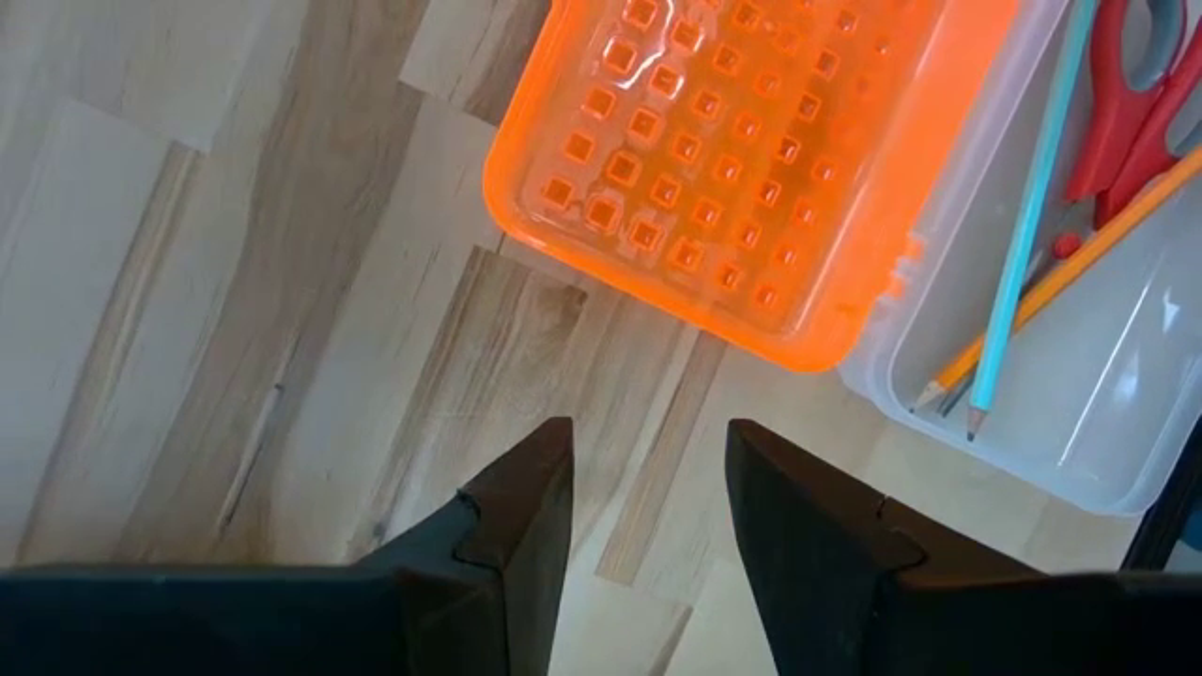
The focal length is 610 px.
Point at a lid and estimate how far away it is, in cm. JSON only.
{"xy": [727, 134], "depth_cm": 21.7}
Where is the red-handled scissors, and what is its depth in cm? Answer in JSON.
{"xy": [1129, 156], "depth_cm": 23.4}
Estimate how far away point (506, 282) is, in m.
0.213
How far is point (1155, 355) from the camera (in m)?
0.260
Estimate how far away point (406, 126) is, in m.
0.201
